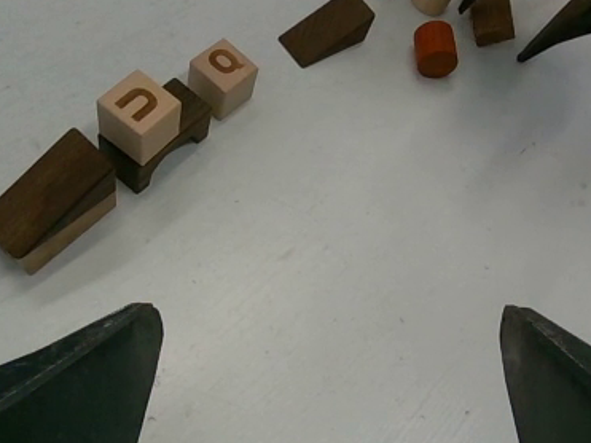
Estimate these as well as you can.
If y coordinates were measured upward from the bottom edge of the photo, which of the tan cube at x=140, y=115 or the brown block at x=338, y=27 would have the smaller y?
A. the tan cube
B. the brown block
A.
With y measured downward from the top of the image, whose center has the higher y number, the tan cube at x=140, y=115 or the brown block at x=338, y=27?
A. the brown block
B. the tan cube
B.
If a tape measure were stretched from the tan cube at x=140, y=115 to the brown block at x=338, y=27, which way would it unroll in the image, right or left?
A. left
B. right
B.
In the camera image, which way does the gripper travel when it goes straight from the tan cube at x=140, y=115 over to the brown block at x=338, y=27: right or left?
A. right
B. left
A.
